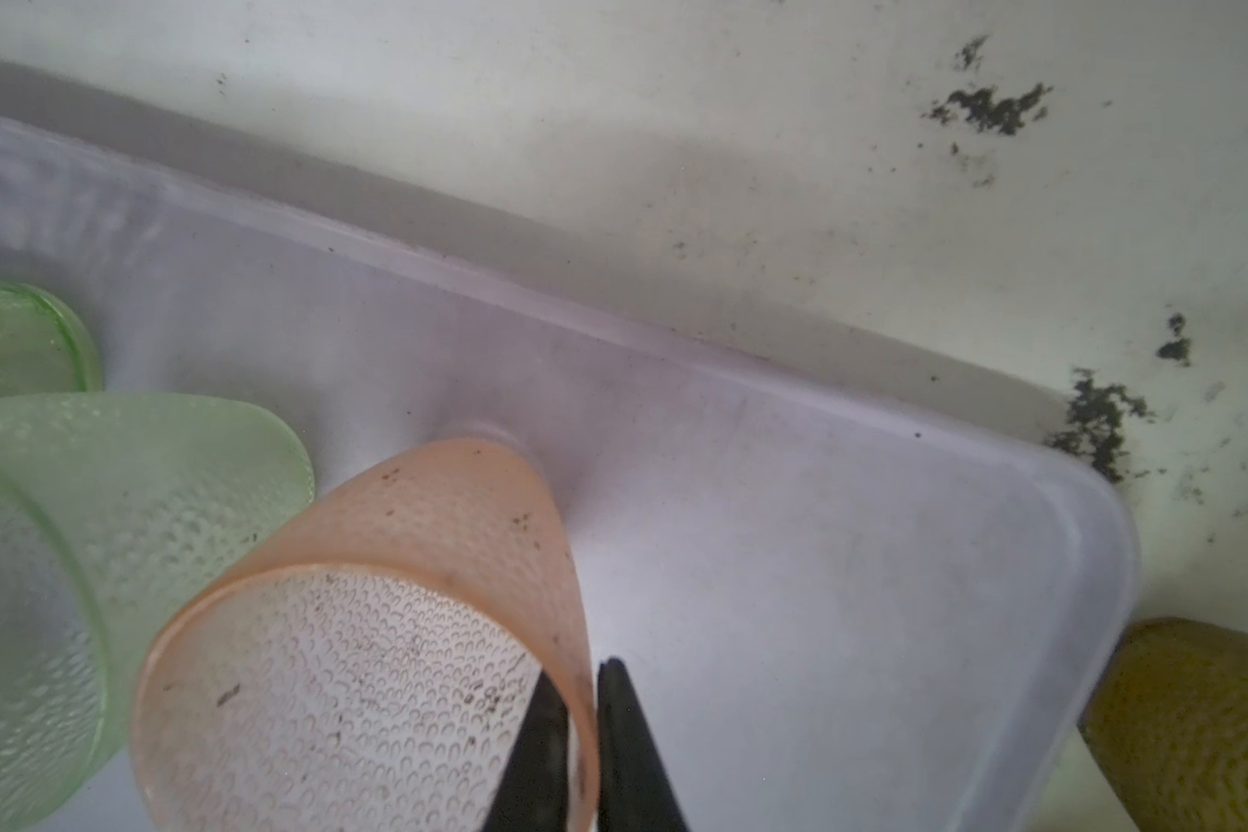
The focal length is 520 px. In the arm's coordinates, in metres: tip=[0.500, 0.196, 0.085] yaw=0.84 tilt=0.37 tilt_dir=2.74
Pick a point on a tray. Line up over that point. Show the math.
Tray: pixel (860, 572)
Spot straight below the gripper: (604, 541)
Offset right in the image ~ 0.074 m
Offset up in the image ~ -0.006 m
Image right, in the arm's axes = (cos(yaw), sin(yaw)) = (cos(0.84), sin(0.84)) = (0.667, 0.745)
Image up, in the arm's axes = (-sin(yaw), cos(yaw)) = (-0.745, 0.667)
Move = offset right * image right + offset up * image up = 0.074 * (0.667, 0.745) + (-0.006) * (-0.745, 0.667) = (0.054, 0.051) m
Target = tip + move = (0.500, 0.196) + (0.054, 0.051) = (0.554, 0.247) m
Length of the move = sqrt(0.054**2 + 0.051**2) = 0.074 m
Lined up before the move (within 0.02 m)? 0.074 >= 0.02, so no
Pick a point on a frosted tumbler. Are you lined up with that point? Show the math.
Frosted tumbler: pixel (333, 697)
Spot straight below the gripper: (604, 541)
Offset right in the image ~ -0.057 m
Offset up in the image ~ -0.016 m
Image right, in the arm's axes = (cos(yaw), sin(yaw)) = (cos(0.84), sin(0.84)) = (0.667, 0.745)
Image up, in the arm's axes = (-sin(yaw), cos(yaw)) = (-0.745, 0.667)
Move = offset right * image right + offset up * image up = -0.057 * (0.667, 0.745) + (-0.016) * (-0.745, 0.667) = (-0.026, -0.053) m
Target = tip + move = (0.500, 0.196) + (-0.026, -0.053) = (0.474, 0.143) m
Length of the move = sqrt((-0.026)**2 + (-0.053)**2) = 0.059 m
Lined up (within 0.02 m)? 0.059 >= 0.02, so no
